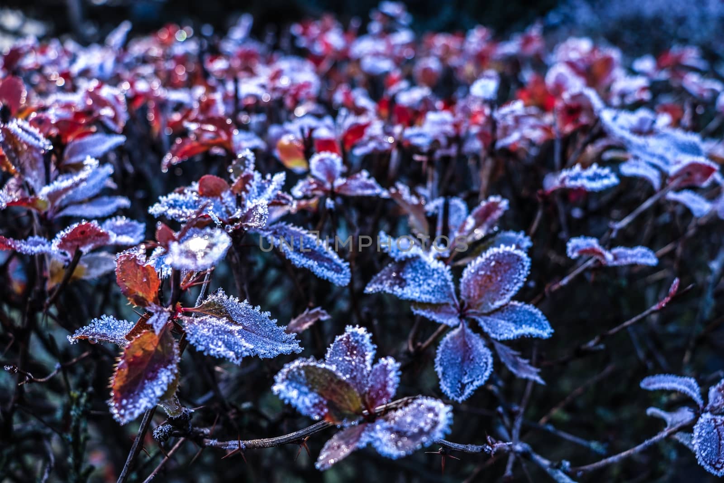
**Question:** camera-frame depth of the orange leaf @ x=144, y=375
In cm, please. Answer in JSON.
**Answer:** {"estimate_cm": 18.4}

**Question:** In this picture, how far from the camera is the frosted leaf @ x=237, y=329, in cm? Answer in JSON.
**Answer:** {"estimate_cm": 19.1}

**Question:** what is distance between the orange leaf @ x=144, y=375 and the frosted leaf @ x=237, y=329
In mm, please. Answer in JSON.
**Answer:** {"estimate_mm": 25}

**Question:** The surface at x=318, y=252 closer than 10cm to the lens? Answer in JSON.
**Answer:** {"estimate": false}

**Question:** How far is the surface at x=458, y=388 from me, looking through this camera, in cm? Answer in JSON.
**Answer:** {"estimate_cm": 21.4}

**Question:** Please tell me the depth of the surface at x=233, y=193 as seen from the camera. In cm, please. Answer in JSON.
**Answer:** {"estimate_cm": 22.5}

